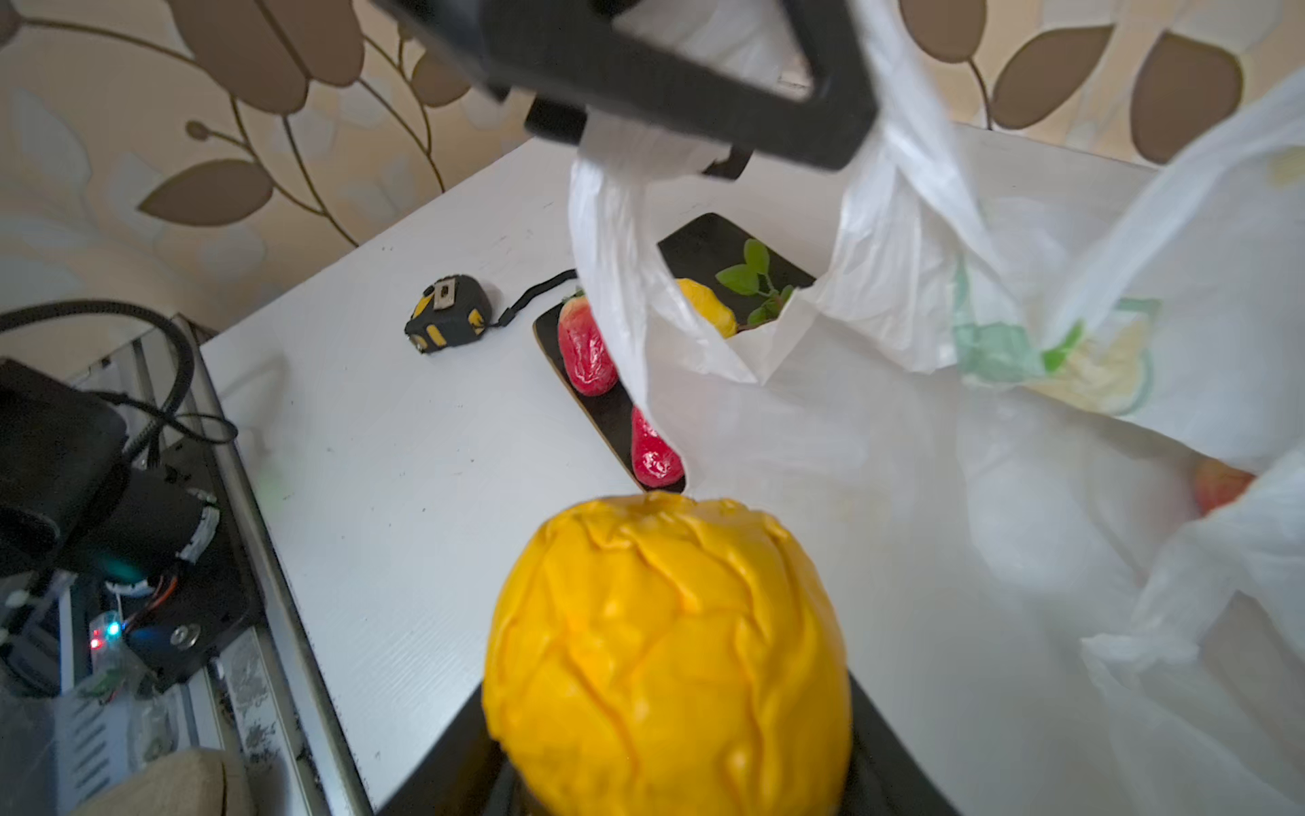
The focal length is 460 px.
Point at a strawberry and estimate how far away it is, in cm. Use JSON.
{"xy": [591, 369], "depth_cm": 32.2}
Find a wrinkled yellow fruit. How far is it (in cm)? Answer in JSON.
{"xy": [668, 695], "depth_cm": 5.8}
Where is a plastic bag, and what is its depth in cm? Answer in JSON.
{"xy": [1030, 585], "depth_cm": 24.1}
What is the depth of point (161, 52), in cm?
41.5
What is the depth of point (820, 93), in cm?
9.3
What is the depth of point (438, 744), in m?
0.065
